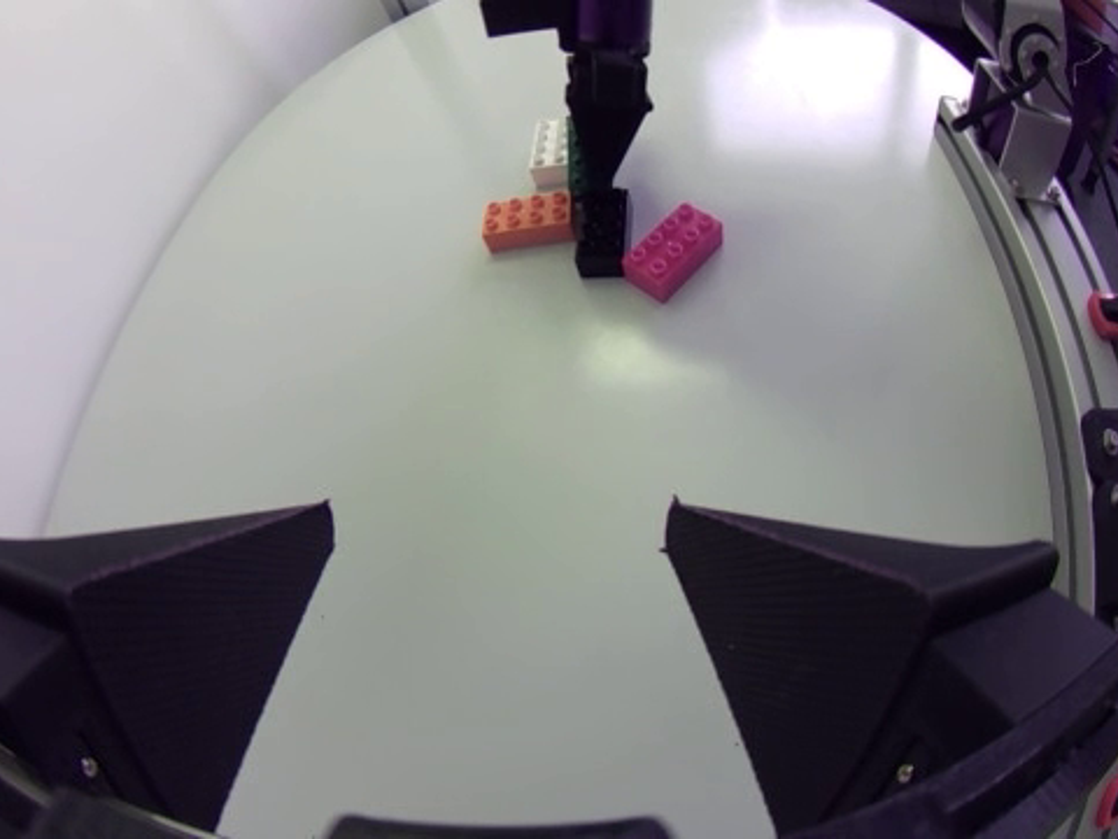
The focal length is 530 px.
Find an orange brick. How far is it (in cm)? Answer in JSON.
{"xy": [527, 222], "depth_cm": 34.8}
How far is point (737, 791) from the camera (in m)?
0.165
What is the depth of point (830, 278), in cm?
27.0
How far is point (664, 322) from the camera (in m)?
0.296
